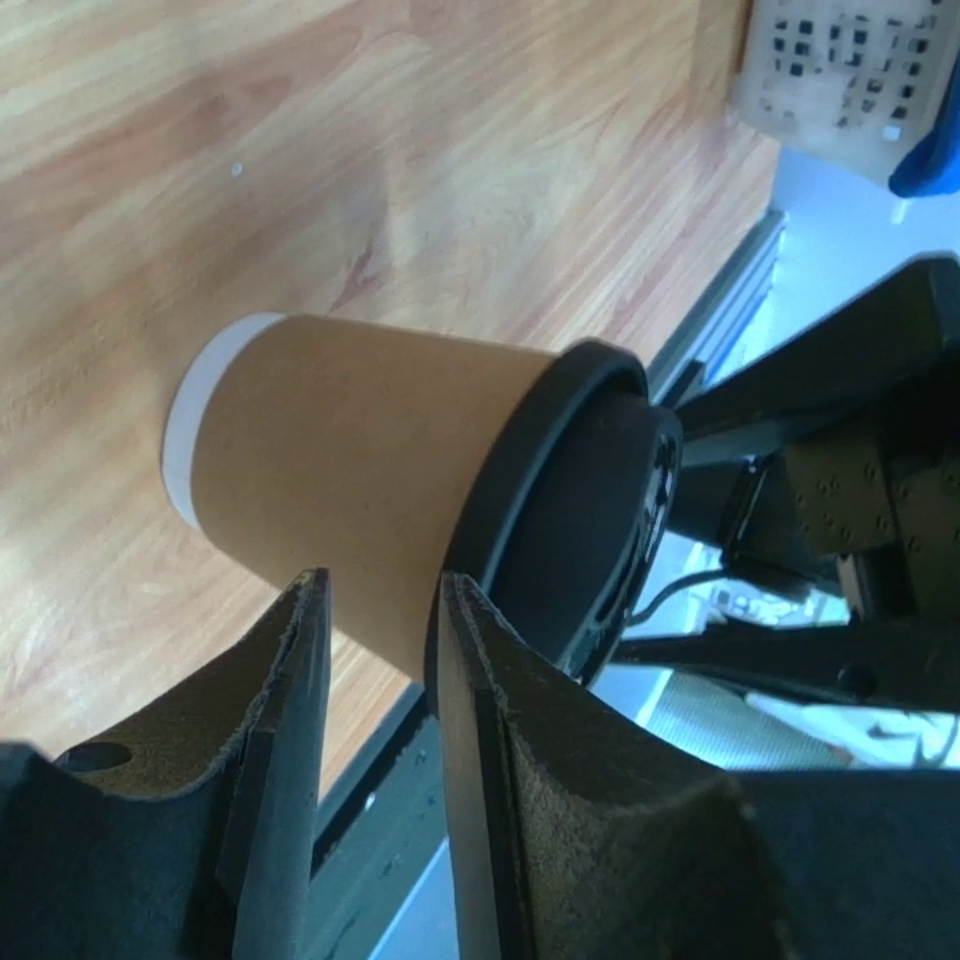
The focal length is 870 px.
The straight-line distance between the gripper tips and the cup seen at [364, 460] is 1.4 in.
